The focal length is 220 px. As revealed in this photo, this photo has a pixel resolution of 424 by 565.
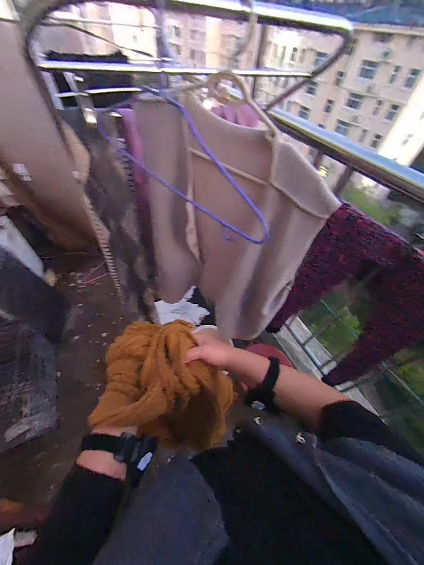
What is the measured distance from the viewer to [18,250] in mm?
1434

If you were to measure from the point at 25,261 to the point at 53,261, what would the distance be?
55.8cm

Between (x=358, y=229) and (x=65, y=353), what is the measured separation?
174.8cm

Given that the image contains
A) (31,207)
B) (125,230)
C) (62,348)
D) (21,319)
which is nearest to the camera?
(125,230)

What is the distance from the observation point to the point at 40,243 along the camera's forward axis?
1.88 m

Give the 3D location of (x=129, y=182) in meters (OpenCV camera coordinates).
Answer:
(-0.223, -0.270, 0.584)

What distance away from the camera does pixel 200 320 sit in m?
1.57

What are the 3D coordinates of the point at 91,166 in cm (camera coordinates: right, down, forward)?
(-27.8, -26.9, 50.3)

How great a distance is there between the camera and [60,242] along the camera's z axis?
2.01 m

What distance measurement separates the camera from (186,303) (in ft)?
5.43

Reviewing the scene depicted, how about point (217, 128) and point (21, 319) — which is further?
point (21, 319)

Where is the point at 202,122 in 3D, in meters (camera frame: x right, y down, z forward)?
(-0.018, -0.297, 0.403)

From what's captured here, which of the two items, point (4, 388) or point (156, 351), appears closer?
point (156, 351)

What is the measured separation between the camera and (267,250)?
48.2cm

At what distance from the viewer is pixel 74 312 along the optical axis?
5.112 ft

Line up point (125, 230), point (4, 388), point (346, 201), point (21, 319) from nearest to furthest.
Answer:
point (125, 230)
point (346, 201)
point (4, 388)
point (21, 319)

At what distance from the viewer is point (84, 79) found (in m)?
0.41

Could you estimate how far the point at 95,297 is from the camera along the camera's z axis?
1.73 m

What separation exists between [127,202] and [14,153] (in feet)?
5.23

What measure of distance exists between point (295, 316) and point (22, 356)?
1.55 meters

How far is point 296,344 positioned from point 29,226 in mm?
2204

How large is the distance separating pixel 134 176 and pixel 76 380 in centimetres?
142.3
